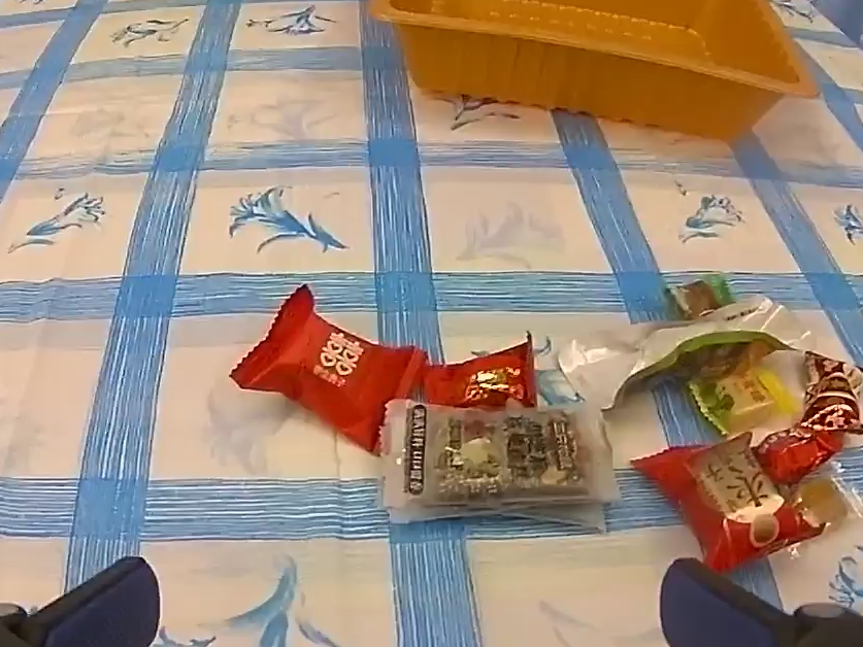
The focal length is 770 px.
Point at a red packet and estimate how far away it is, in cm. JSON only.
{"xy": [341, 375], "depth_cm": 28.8}
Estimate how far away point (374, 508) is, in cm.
28.0
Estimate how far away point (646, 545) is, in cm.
27.4
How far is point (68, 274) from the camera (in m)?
0.347
